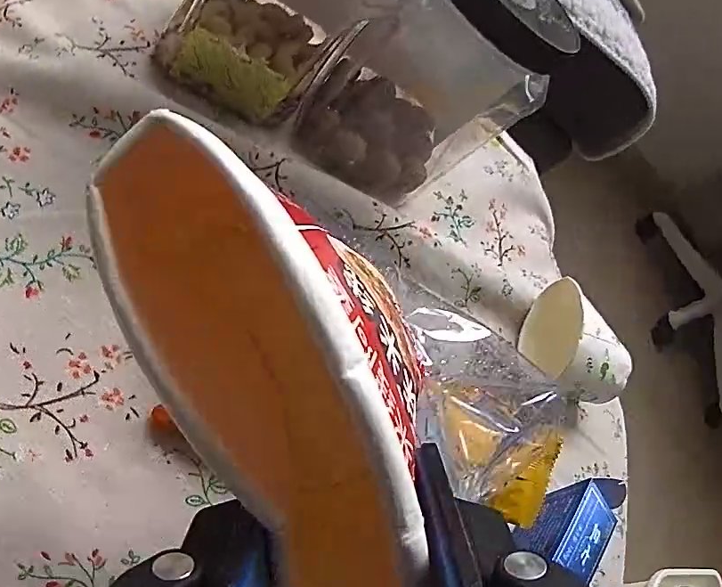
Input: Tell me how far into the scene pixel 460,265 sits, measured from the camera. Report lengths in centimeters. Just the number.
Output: 37.1
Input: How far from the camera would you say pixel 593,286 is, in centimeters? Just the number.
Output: 105.0
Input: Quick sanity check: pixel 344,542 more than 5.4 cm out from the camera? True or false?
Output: true
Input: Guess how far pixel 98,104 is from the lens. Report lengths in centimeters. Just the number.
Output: 26.2
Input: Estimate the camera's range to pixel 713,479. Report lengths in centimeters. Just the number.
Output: 114.8
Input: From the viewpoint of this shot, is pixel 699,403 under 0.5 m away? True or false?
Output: false
